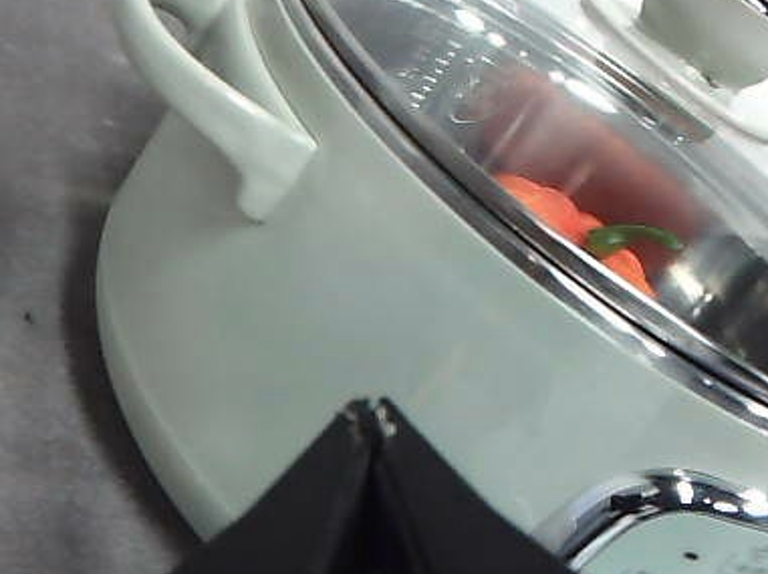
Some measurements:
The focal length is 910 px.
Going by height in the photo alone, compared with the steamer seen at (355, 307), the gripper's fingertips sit lower.
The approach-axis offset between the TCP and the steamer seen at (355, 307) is 7 cm.
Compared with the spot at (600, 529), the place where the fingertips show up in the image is higher.
